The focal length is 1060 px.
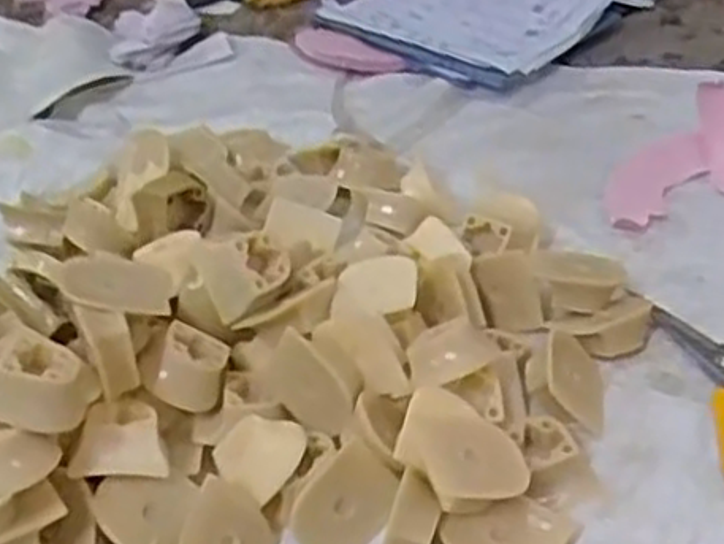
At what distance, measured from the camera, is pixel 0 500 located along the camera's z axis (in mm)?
422

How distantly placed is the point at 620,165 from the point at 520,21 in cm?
19.6

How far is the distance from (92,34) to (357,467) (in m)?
0.594

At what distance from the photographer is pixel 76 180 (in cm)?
71.5

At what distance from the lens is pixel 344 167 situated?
2.160 feet

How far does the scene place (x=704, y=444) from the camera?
1.546 feet

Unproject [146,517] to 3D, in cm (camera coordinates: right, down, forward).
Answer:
(-9.2, 10.7, 46.9)

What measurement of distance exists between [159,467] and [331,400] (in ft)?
0.264

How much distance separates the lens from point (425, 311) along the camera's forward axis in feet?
1.828

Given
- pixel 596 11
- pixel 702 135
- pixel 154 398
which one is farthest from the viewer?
pixel 596 11

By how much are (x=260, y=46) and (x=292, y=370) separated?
0.441 metres

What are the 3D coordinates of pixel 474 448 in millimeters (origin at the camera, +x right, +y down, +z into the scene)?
(47, 73, 435)

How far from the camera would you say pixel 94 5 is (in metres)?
1.004

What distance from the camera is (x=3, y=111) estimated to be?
2.722ft

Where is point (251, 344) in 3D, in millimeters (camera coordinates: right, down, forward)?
(-54, 36, 535)

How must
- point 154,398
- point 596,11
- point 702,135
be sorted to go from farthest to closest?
point 596,11 > point 702,135 > point 154,398

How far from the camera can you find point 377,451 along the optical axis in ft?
1.514

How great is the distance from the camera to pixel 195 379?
496 millimetres

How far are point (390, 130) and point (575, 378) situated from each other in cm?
30.7

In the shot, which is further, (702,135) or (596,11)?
(596,11)

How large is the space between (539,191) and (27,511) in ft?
1.151

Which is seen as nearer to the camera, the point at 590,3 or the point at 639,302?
the point at 639,302
